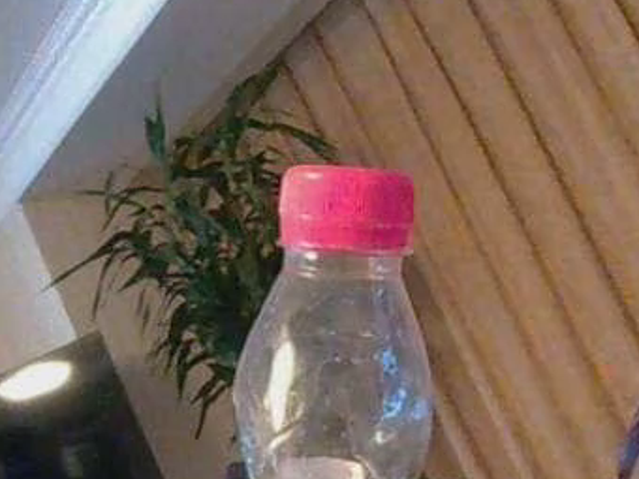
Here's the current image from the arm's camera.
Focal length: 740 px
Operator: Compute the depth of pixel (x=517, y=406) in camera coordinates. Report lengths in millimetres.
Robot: 2413 millimetres, roughly.
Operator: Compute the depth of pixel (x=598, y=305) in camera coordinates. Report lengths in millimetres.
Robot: 2205 millimetres, roughly.
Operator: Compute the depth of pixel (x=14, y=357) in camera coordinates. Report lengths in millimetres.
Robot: 2968 millimetres, roughly.
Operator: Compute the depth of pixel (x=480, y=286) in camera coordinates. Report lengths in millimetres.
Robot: 2448 millimetres, roughly.
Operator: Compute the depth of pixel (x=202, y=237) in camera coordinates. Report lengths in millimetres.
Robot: 2062 millimetres, roughly.
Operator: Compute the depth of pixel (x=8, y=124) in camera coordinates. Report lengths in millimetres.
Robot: 2648 millimetres, roughly.
